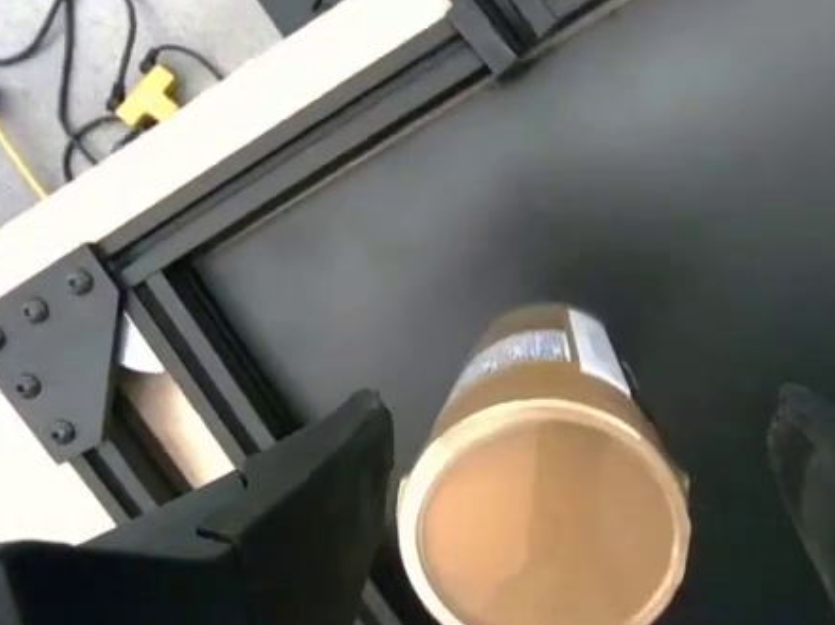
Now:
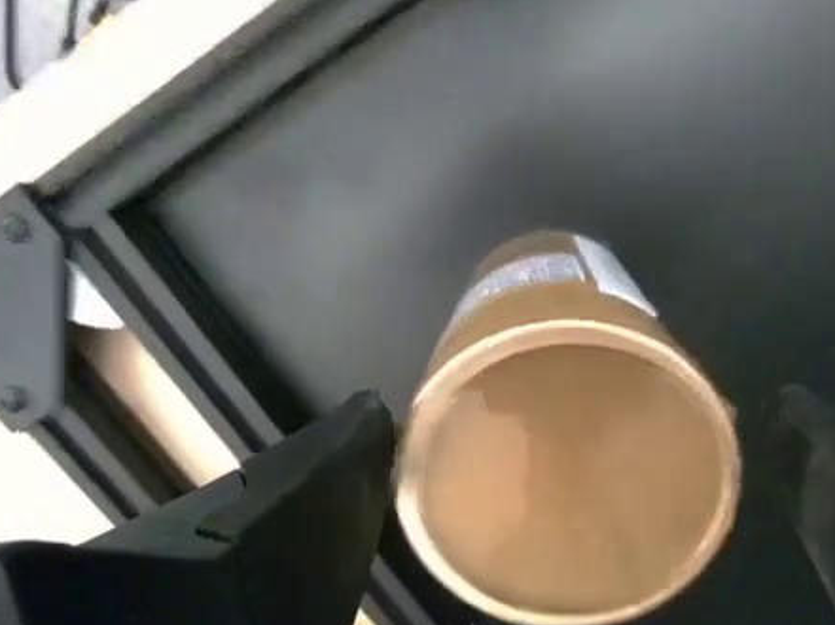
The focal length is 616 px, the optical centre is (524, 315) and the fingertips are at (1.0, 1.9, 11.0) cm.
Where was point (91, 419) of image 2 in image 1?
[128, 453]
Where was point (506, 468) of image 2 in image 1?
[494, 524]
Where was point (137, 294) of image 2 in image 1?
[178, 342]
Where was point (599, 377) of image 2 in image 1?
[574, 447]
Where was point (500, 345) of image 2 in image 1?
[494, 417]
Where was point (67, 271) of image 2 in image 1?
[120, 321]
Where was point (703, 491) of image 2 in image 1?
[657, 552]
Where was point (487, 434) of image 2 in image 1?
[479, 491]
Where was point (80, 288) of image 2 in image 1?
[130, 336]
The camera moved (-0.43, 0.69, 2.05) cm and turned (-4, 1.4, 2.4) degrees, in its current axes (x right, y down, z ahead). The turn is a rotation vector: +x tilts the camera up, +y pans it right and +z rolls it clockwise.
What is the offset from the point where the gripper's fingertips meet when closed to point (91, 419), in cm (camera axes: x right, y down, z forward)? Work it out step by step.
Same point in image 1: (128, 453)
Lens distortion: small
Without the rotation = (128, 453) rotated by (4, -1.4, -2.4) degrees = (117, 427)
Disparity in x = 117 - 91 = 26 px
Pixels from centre = 117 - 524 = -407 px
Depth = (focal length * move right - pixels from centre * move ahead) / disparity = (616 * (-0.43) - (-407) * 2.05) / 26 = (-264.88 - (-834.35)) / 26 = 569.47 / 26 = 21.9 cm
Right of the camera: about -15.6 cm
Down from the camera: about 3.7 cm
From the fingertips = (right, down, depth) - fingertips = (-15.6, 3.7, 21.9) - (1.0, 1.9, 11.0) = (-16.6, 1.8, 10.9) cm
Between the fingers? no
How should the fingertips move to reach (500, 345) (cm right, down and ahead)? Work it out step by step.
Same point in image 1: (494, 417)
Lens distortion: small
Without the rotation = (494, 417) rotated by (4, -1.4, -2.4) degrees = (483, 375)
Disparity in y = 375 - 345 = 30 px
Pixels from centre = 375 - 315 = 60 px
Depth = (focal length * move down - pixels from centre * move ahead) / disparity = (616 * 0.69 - 60 * 2.05) / 30 = (425.04 - 123) / 30 = 302.04 / 30 = 10.1 cm
Right of the camera = (x - centre x) * depth / focal length = (500 - 524) * 10.1 / 616 = -0.4 cm
Down from the camera = (y - centre y) * depth / focal length = (345 - 315) * 10.1 / 616 = 0.5 cm
From the fingertips = (right, down, depth) - fingertips = (-0.4, 0.5, 10.1) - (1.0, 1.9, 11.0) = (-1.4, -1.4, -0.9) cm
Between the fingers? maybe
